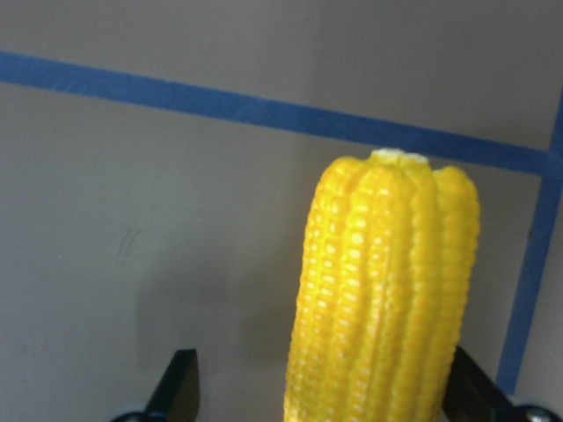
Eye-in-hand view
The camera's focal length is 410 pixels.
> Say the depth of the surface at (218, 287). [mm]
The surface at (218, 287) sits about 154 millimeters away.
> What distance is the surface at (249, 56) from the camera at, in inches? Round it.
Roughly 6 inches from the viewpoint.
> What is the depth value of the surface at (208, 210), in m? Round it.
About 0.15 meters from the camera.
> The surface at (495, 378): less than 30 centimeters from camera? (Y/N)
Y
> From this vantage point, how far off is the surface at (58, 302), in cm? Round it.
Roughly 15 centimeters.
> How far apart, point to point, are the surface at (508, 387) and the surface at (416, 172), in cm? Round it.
About 12 centimeters apart.
